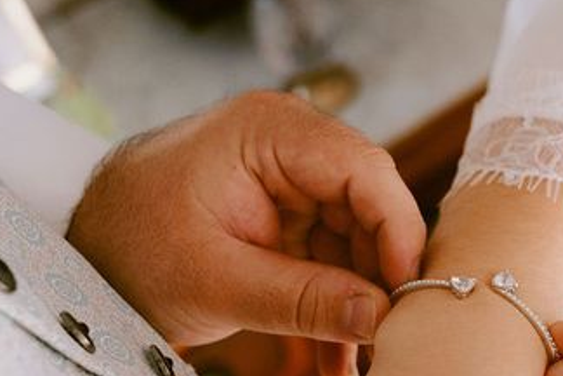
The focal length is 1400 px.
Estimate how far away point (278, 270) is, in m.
0.499
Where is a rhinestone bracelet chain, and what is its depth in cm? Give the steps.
Pixel: (499, 288)
Opposite edges: (409, 281), (551, 333)
Apparent size = √((551 − 409)² + (333 − 281)²) = 151 px
Physical size ≈ 5.3 cm
Depth = focal length × physical size / apparent size = 1400 × 5.3 / 151 = 49.1 cm
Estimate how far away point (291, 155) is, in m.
0.498
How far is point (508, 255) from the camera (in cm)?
50.8
